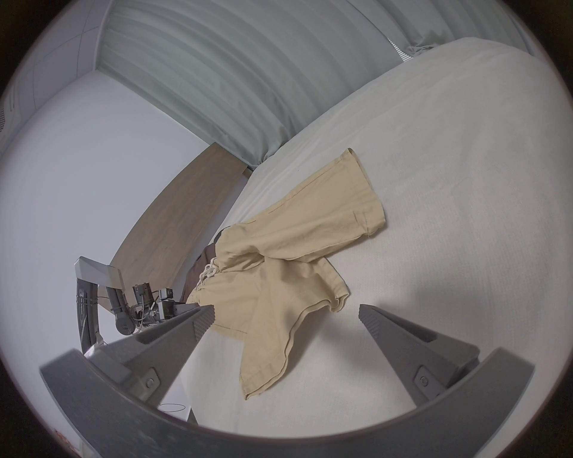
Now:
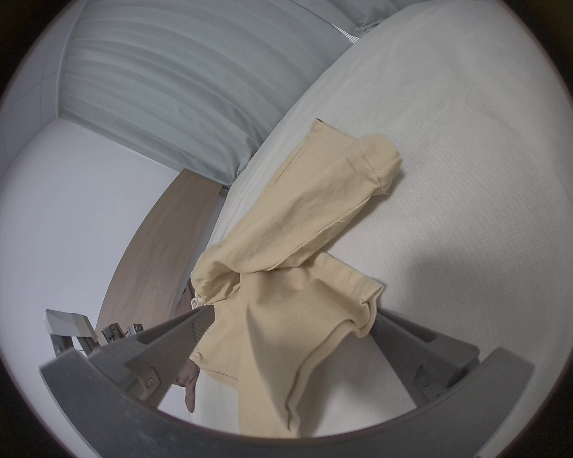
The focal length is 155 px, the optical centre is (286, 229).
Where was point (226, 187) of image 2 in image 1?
[251, 168]
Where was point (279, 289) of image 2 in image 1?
[293, 274]
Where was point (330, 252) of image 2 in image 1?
[329, 259]
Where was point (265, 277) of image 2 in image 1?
[284, 263]
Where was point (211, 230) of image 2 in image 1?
[229, 206]
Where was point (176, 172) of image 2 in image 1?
[206, 144]
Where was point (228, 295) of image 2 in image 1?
[245, 268]
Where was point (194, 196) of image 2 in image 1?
[219, 171]
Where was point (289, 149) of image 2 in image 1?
[319, 160]
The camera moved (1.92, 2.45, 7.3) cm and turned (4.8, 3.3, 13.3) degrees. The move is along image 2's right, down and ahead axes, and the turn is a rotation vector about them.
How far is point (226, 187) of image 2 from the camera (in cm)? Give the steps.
In image 1: (251, 168)
Lens distortion: small
Without the rotation = (251, 168) rotated by (-4.8, -3.3, -13.3) degrees = (231, 192)
Shift in x = 231 - 226 = 5 px, too small to triangulate
Depth by eye ≈ 134.1 cm
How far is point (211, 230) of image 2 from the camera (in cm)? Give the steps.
In image 1: (229, 206)
Lens distortion: small
Without the rotation = (229, 206) rotated by (-4.8, -3.3, -13.3) degrees = (217, 234)
Shift in x = 217 - 211 = 6 px, too small to triangulate
Depth by eye ≈ 108.9 cm
